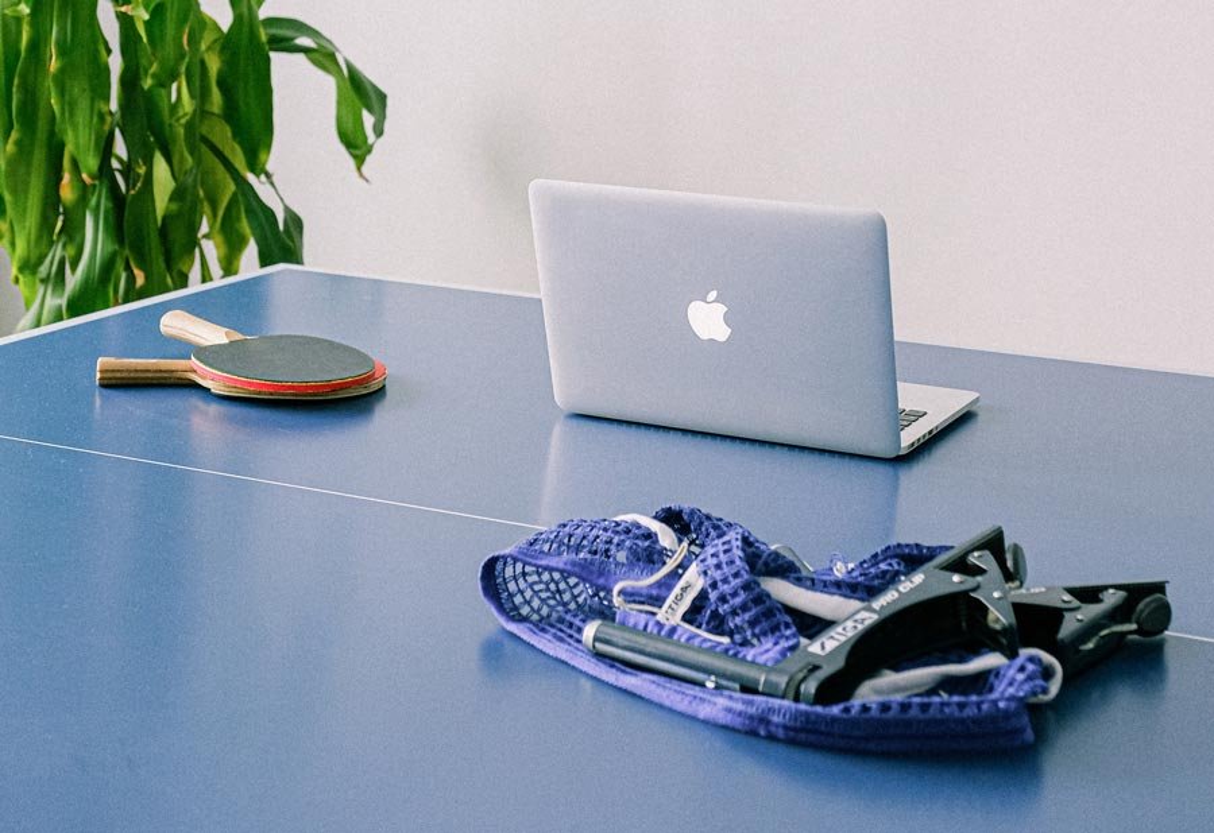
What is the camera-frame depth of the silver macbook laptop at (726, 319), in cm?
241.4
